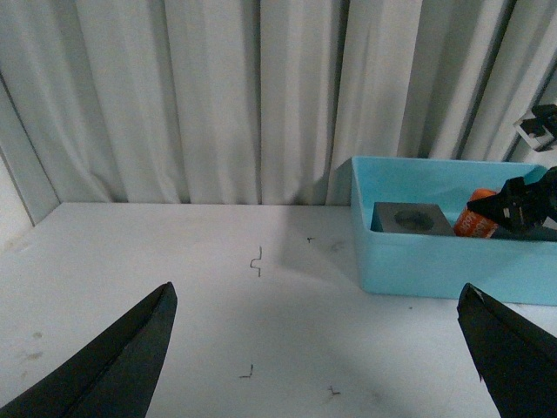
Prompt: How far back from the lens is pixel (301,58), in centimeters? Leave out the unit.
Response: 50.3

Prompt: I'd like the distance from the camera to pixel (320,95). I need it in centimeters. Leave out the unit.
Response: 53.4

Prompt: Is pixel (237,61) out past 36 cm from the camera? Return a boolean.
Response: True

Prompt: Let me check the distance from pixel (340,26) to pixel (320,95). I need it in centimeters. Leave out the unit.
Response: 9.7

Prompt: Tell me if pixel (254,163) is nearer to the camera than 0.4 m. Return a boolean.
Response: False

